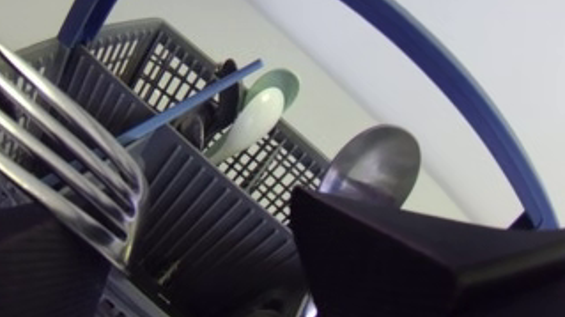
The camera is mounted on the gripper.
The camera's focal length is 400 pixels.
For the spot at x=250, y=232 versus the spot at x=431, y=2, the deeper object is the spot at x=431, y=2.
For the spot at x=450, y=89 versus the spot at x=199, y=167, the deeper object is the spot at x=199, y=167.
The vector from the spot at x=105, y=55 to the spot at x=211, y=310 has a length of 16.1 centimetres.
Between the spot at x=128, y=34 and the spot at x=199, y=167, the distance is 9.7 centimetres.
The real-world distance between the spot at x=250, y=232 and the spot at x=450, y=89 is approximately 11.5 centimetres.
